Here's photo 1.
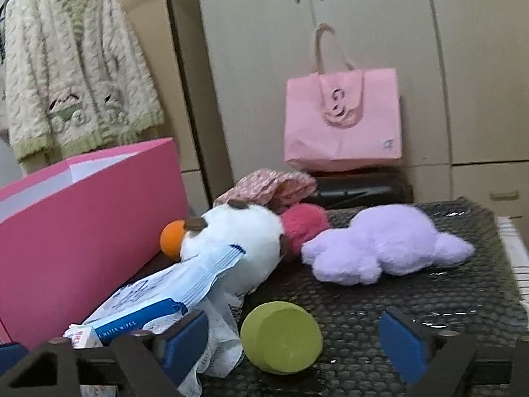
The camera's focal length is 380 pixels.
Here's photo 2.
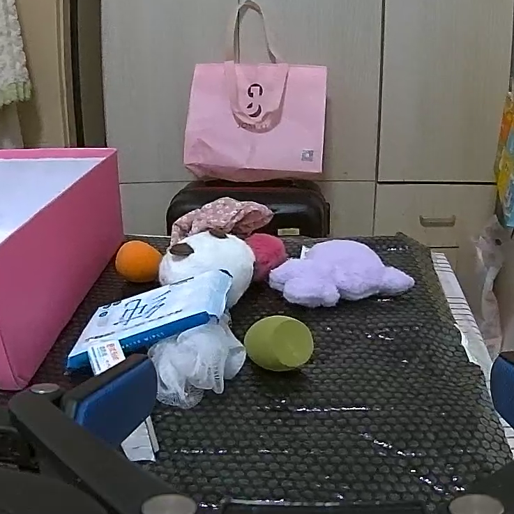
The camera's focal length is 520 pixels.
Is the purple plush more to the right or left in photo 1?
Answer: right
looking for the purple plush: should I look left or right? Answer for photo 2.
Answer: right
